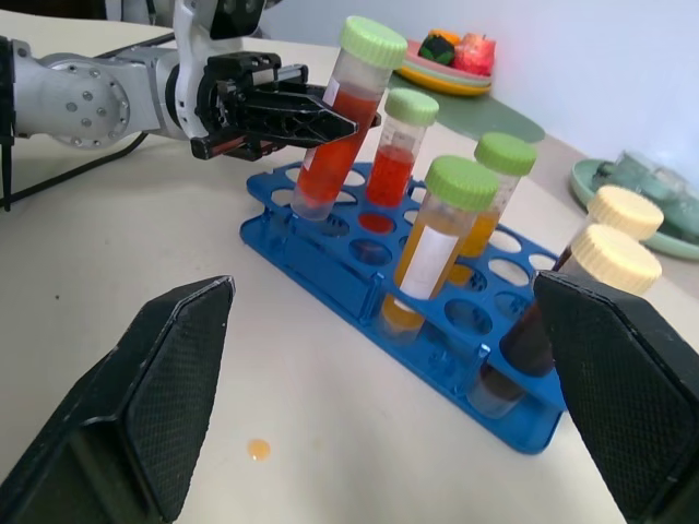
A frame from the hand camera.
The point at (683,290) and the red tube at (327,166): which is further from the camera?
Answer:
Farther: the point at (683,290)
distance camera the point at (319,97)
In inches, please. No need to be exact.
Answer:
About 10 in.
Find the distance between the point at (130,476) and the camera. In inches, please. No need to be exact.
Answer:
Around 2 in.
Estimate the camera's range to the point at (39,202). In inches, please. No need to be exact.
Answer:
The camera is 12 in from the point at (39,202).
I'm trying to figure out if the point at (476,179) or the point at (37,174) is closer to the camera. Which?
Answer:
The point at (476,179), it seems.
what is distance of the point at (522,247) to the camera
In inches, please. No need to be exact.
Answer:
12 in, roughly.
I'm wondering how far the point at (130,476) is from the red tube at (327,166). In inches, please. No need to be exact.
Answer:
Looks like 8 in.
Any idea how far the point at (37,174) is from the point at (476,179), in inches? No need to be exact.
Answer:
Close to 12 in.
